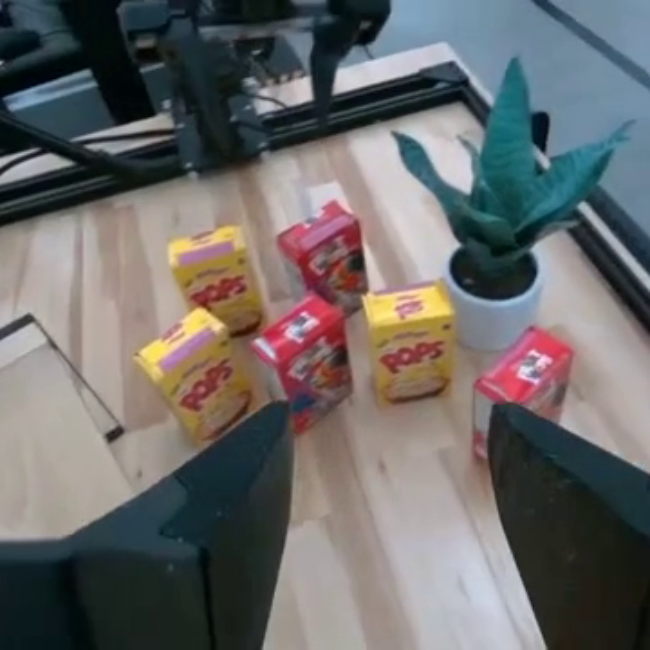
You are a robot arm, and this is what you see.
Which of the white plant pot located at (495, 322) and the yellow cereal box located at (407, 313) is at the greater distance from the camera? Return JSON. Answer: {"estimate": "white plant pot"}
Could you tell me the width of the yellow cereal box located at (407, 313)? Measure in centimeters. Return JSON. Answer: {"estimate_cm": 6.8}
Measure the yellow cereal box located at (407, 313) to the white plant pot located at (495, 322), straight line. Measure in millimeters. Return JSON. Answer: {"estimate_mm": 126}
